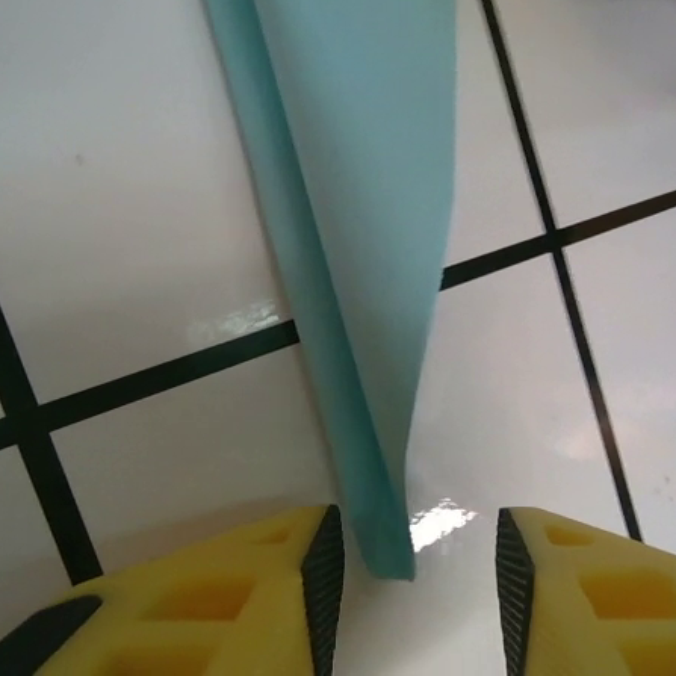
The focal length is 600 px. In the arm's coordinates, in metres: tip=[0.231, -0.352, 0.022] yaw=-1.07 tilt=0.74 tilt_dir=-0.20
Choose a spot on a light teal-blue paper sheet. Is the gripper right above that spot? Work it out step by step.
Light teal-blue paper sheet: at (334, 40)
Spot straight below the gripper: (382, 516)
Gap right in the picture ≈ -0.012 m
Gap up in the picture ≈ 0.083 m
Picture right, in the arm's axes = (cos(yaw), sin(yaw)) = (cos(-1.07), sin(-1.07)) = (0.480, -0.877)
Picture up, in the arm's axes = (-sin(yaw), cos(yaw)) = (0.877, 0.480)
Move = gap right × picture right + gap up × picture up = -0.012 × (0.480, -0.877) + 0.083 × (0.877, 0.480) = (0.067, 0.050) m
Goal = tip + move = (0.231, -0.352) + (0.067, 0.050) = (0.298, -0.302) m
Length of the move = √(0.067² + 0.050²) = 0.084 m
Lined up (within 0.02 m)? 0.084 ≥ 0.02, so no
